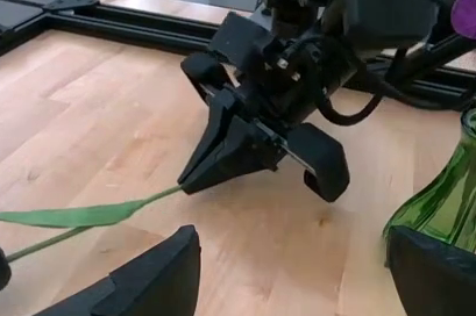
[request] Are both of these false from the camera's view: 'the green vase is right of the gripper' and 'the gripper is left of the green vase'?
[reply] no
[request] If you covered the half of the photo that does show the green vase, which half would stay visible, right or left?
[reply] left
